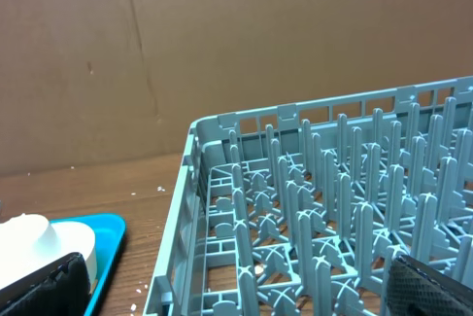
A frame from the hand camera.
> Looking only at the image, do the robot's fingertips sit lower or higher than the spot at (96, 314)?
In the image, the robot's fingertips appear higher than the spot at (96, 314).
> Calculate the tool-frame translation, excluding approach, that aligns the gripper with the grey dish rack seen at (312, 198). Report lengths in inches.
You'd move 3.6 inches right and 5.6 inches down.
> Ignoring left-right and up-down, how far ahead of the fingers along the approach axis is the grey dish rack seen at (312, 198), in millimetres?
About 268 millimetres along the axis.
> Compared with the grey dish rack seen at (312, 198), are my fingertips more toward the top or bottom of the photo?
The fingertips are closer to the bottom edge than the grey dish rack seen at (312, 198).
